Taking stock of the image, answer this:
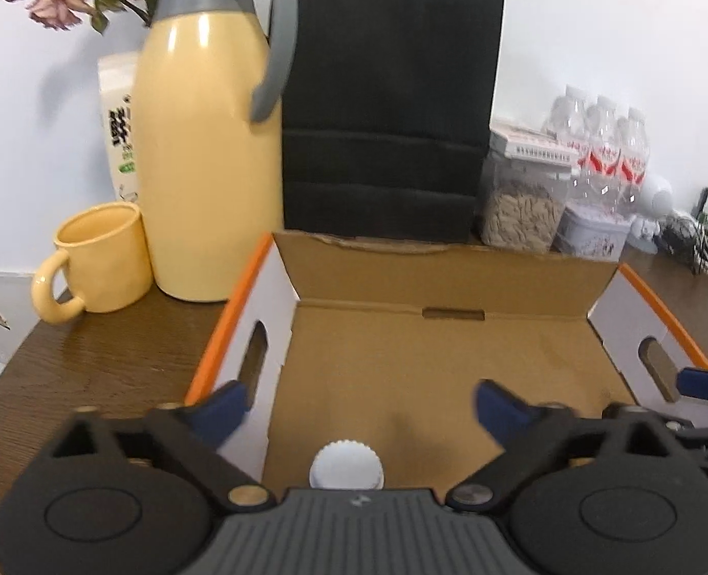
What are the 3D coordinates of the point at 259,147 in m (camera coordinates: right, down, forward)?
(-0.077, -0.113, 0.288)

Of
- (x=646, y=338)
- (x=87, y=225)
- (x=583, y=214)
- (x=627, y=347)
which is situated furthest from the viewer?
(x=583, y=214)

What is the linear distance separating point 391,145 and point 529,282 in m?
0.213

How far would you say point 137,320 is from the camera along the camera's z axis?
1.009 feet

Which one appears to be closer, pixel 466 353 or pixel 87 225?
pixel 466 353

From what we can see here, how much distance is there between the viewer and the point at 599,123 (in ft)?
1.493

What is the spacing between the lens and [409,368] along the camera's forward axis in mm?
283

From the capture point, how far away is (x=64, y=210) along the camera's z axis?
1.801 ft

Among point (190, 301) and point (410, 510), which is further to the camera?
point (190, 301)

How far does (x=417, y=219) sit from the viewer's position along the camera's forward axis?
449mm

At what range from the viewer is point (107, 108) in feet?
0.995

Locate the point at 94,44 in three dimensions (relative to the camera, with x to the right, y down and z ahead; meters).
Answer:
(-0.405, -0.376, 0.400)

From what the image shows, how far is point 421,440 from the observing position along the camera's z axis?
230 mm

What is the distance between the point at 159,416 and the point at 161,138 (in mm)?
248

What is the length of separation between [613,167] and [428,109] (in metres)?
0.322

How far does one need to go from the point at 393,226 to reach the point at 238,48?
0.275 m

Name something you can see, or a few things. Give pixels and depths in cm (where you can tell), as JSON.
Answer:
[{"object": "ribbed white lid", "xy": [345, 465]}, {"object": "open cardboard box", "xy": [435, 347], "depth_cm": 30.2}, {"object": "yellow thermos jug", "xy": [206, 152], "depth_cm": 26.7}, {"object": "yellow mug", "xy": [98, 260], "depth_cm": 28.5}, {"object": "black paper bag", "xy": [390, 101], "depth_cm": 38.3}]

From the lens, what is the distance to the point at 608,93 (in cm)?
44.6
